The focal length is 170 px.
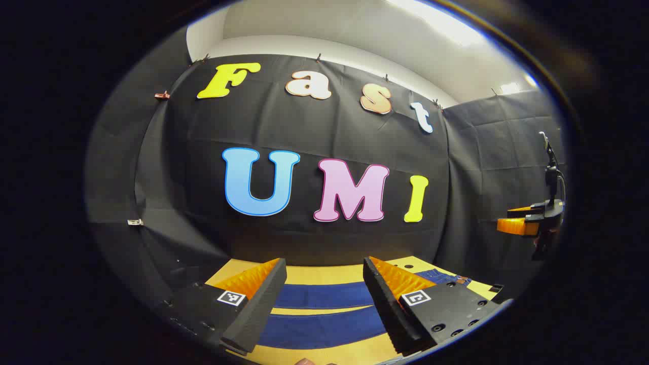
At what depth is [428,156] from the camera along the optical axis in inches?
27.97

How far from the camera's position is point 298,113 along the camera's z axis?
63.1 centimetres

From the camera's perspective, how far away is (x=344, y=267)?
70.2 cm

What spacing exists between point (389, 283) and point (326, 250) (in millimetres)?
636

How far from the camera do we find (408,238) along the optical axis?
0.71 metres

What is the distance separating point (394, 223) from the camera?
68.9 cm

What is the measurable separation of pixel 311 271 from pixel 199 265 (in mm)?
569

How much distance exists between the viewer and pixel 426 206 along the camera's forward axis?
71.0 centimetres

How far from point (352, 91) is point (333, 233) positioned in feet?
2.57

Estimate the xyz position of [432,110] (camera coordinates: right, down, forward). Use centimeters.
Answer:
(66.7, -52.3, 72.9)

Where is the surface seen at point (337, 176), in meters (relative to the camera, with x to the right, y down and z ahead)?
(0.056, -0.042, 0.655)

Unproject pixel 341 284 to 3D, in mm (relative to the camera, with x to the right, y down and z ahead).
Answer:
(71, 461, 549)

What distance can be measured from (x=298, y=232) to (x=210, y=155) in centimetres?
53.7

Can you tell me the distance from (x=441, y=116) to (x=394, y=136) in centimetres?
46.3

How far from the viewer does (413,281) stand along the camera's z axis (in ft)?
0.27

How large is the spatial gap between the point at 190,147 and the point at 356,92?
0.87 metres

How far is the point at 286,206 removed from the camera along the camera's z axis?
0.63 meters

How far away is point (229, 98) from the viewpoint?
1.847 ft
